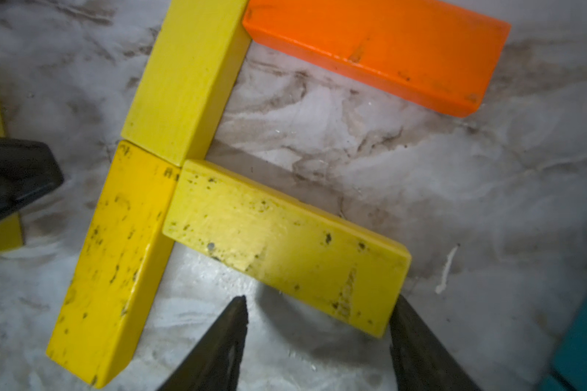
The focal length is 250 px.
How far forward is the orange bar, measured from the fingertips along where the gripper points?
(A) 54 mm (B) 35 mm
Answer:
(B)
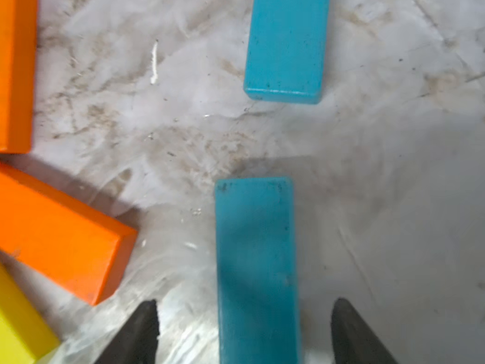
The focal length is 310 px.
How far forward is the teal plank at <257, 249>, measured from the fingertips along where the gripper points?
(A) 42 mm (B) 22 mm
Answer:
(B)
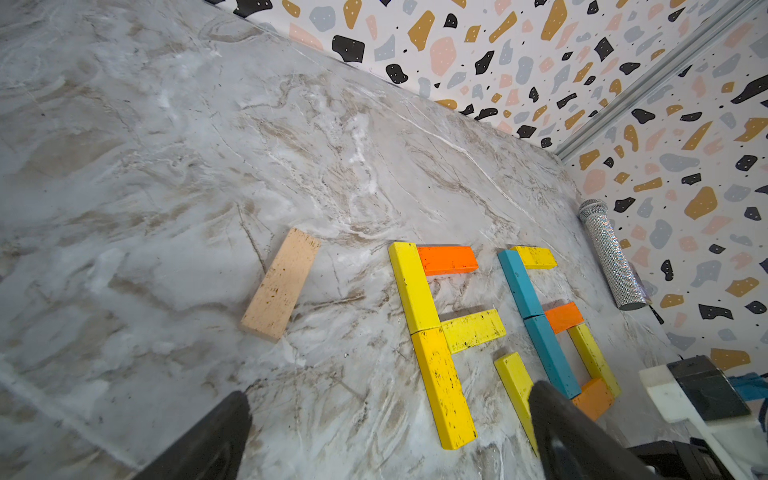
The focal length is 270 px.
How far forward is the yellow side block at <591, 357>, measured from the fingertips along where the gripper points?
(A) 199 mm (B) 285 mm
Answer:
(A)
